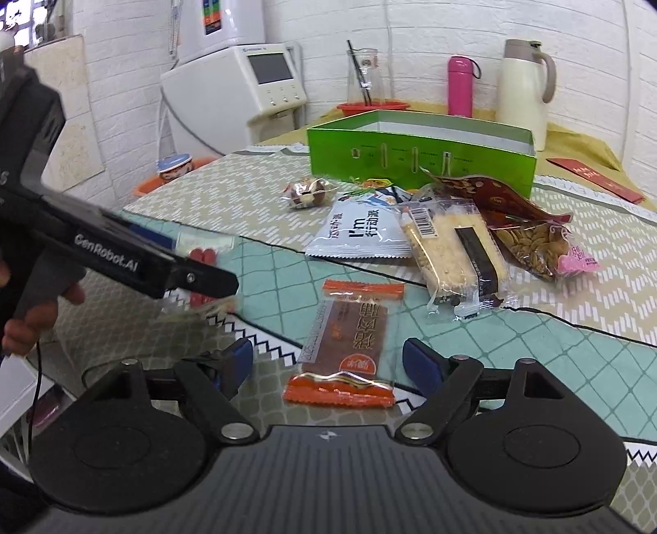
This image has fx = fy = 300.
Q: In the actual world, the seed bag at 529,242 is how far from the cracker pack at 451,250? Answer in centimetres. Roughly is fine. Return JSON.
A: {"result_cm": 8}
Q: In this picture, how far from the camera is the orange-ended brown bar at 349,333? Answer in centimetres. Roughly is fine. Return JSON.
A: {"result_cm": 17}
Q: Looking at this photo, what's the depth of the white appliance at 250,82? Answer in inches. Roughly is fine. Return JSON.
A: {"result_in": 27}
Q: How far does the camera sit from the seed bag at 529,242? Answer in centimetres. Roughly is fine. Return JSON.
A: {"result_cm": 20}
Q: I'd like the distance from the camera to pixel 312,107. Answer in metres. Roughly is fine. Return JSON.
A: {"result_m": 0.88}
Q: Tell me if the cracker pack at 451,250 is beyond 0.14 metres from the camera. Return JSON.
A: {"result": true}
